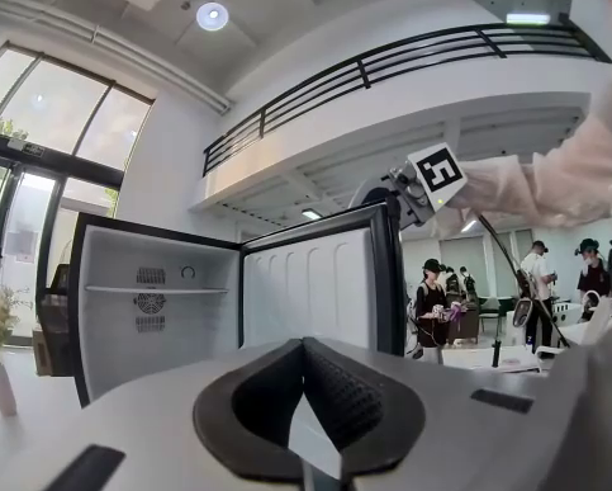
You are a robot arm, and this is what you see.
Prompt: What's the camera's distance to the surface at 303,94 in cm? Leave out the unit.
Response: 216

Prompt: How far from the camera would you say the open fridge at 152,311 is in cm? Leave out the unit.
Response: 47

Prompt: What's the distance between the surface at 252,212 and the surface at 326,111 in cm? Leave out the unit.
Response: 280

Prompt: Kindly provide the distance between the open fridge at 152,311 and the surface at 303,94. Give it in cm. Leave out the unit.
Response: 282

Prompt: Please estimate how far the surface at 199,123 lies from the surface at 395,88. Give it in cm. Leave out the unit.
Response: 378

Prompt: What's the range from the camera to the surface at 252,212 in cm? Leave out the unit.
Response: 408

